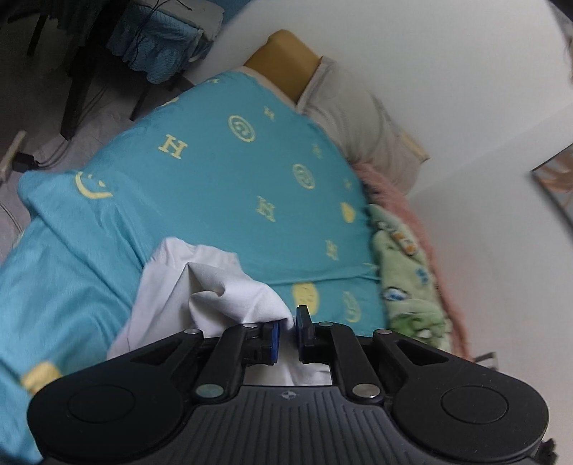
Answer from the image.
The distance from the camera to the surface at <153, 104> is 91.5 cm.
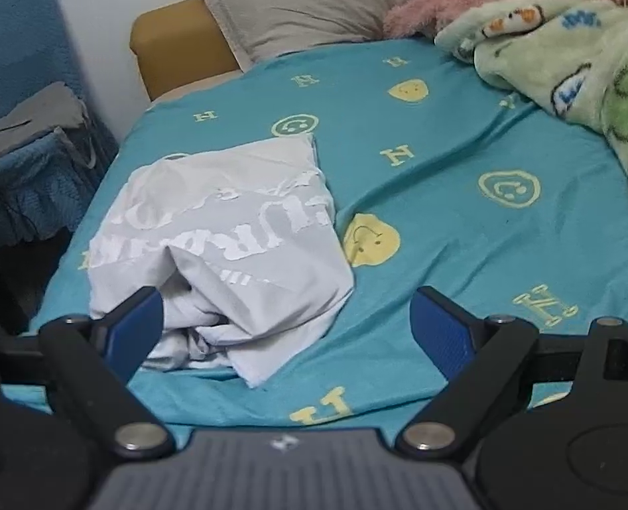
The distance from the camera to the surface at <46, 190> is 101.2 cm.
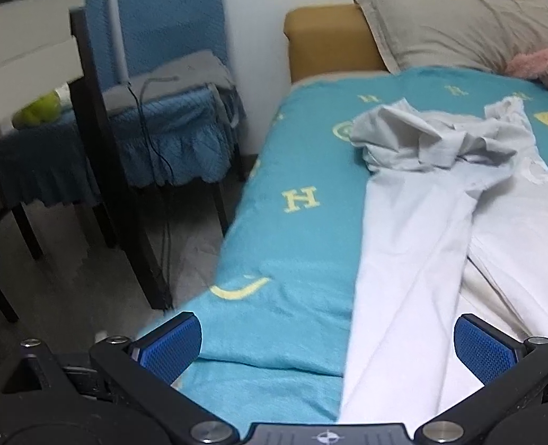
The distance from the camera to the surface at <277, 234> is 42.8 cm.
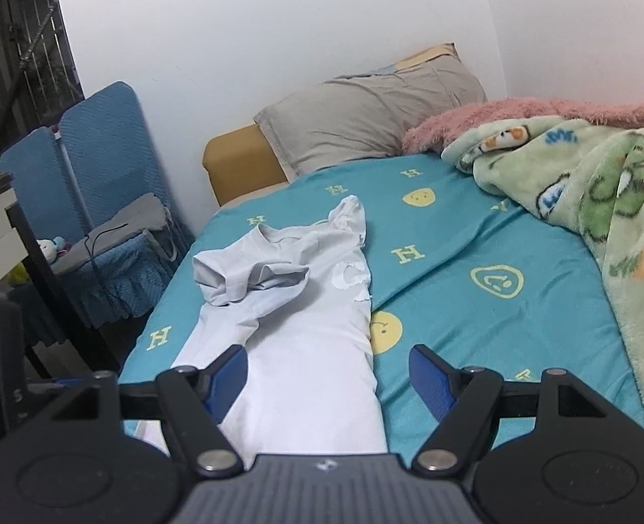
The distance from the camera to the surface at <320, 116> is 102.3 cm.
